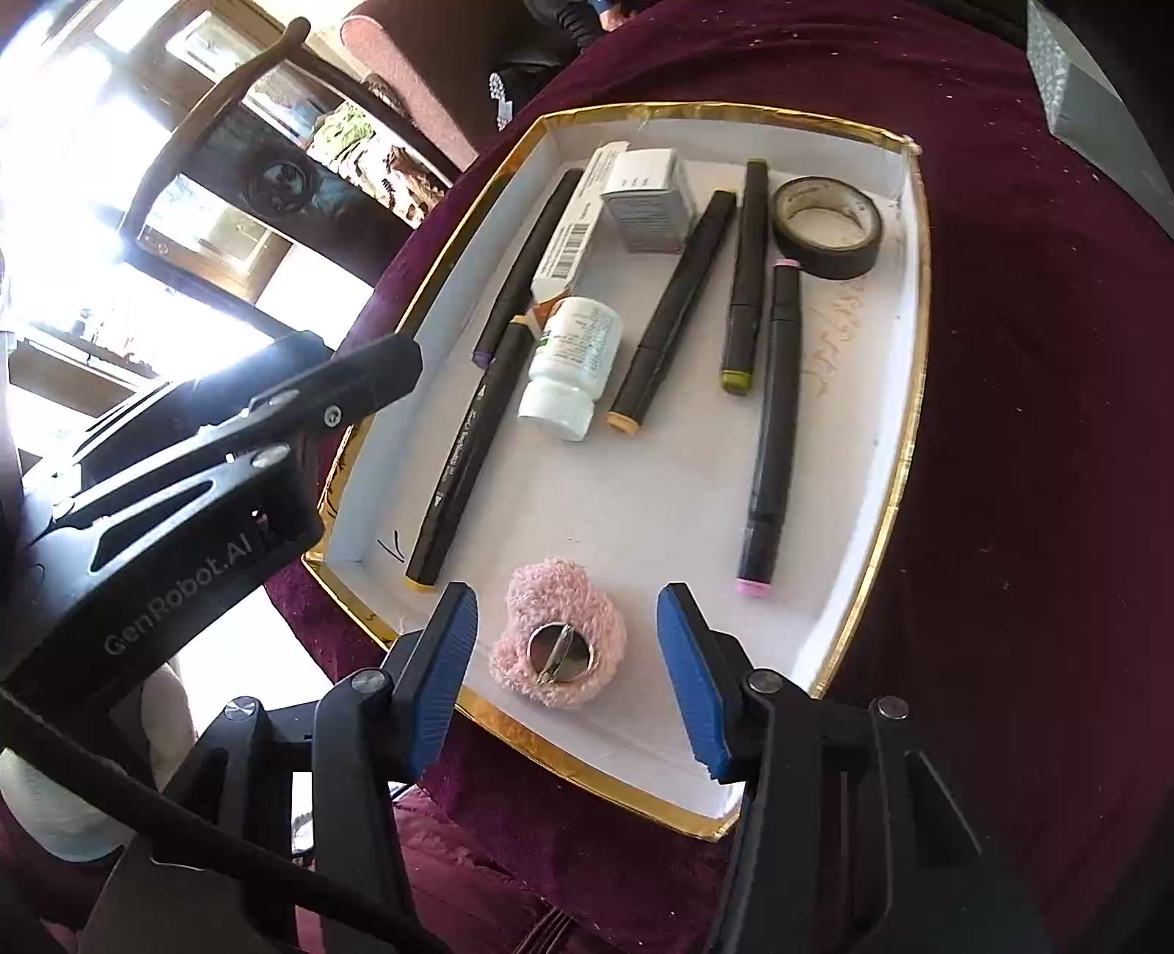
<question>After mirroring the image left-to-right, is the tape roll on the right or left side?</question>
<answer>Left.</answer>
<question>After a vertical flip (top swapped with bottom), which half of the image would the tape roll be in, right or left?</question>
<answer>Right.</answer>
